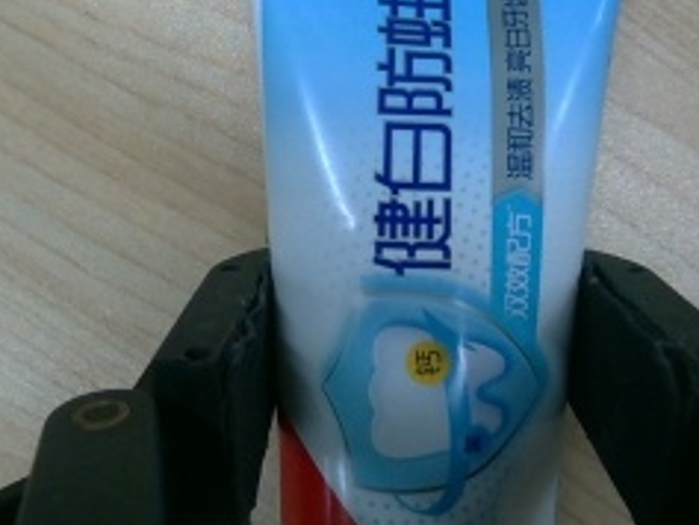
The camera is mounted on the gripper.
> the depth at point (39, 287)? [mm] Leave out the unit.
112
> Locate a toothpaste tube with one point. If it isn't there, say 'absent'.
(440, 169)
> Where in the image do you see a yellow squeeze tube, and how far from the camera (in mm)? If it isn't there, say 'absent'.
absent
